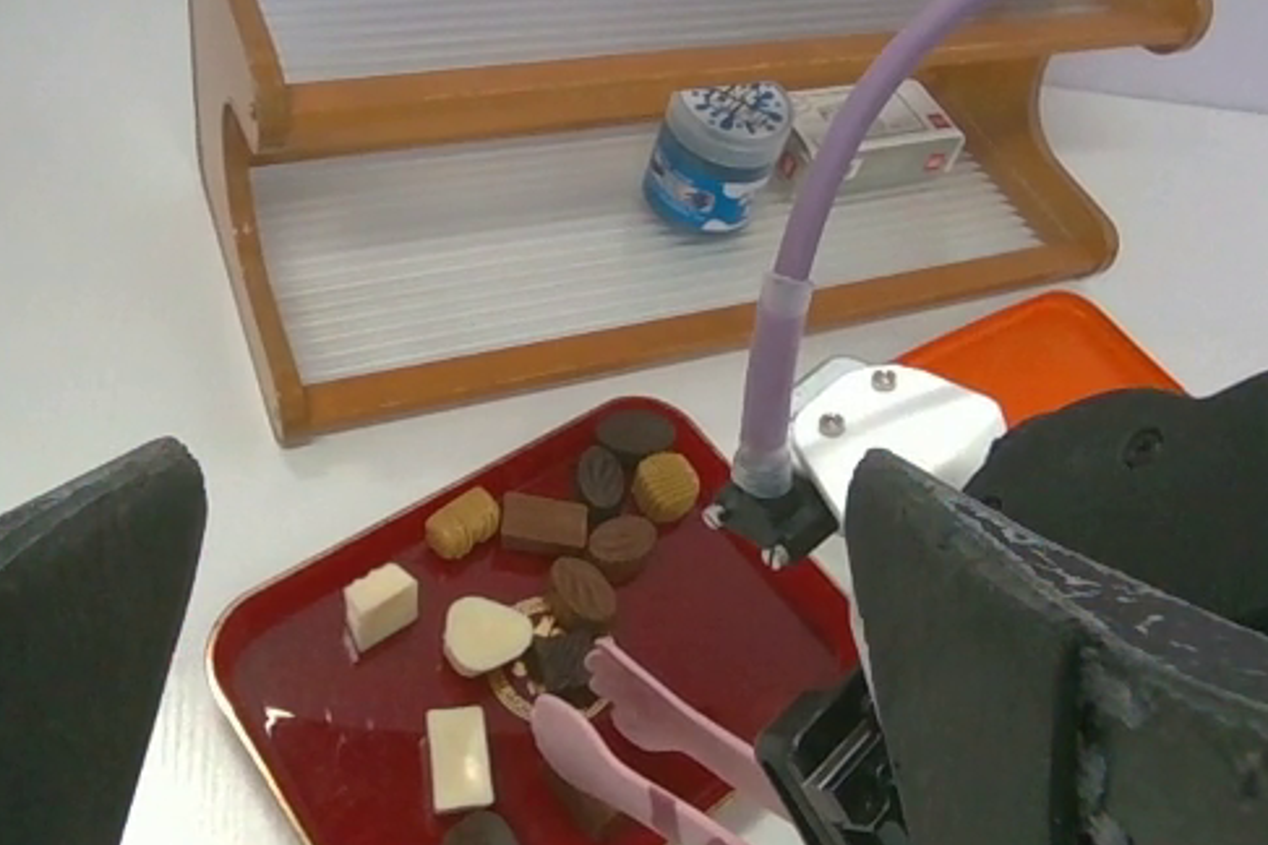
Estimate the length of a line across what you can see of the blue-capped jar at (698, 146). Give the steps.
Actual span: about 6.1 cm
Opposite edges: (659, 133), (770, 170)
Span in pixels = sqrt((770 - 659)^2 + (170 - 133)^2) = 117 px
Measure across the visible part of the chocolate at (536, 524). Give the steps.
Actual span: about 3.5 cm
Opposite edges: (502, 521), (586, 529)
Span in pixels = sqrt((586 - 502)^2 + (529 - 521)^2) = 84 px
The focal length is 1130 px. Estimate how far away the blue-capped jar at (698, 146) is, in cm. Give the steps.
Distance from the camera = focal length * actual span / span in pixels = 1130 * 6.1 / 117 = 58.9 cm
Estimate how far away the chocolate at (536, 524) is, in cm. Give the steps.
Distance from the camera = focal length * actual span / span in pixels = 1130 * 3.5 / 84 = 47.1 cm
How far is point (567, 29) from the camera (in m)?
0.489
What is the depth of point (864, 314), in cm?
61.0
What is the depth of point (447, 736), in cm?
41.2
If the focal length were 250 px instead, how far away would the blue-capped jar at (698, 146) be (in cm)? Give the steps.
Distance from the camera = focal length * actual span / span in pixels = 250 * 6.1 / 117 = 13.0 cm
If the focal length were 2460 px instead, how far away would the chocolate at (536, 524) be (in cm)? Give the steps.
Distance from the camera = focal length * actual span / span in pixels = 2460 * 3.5 / 84 = 102.5 cm
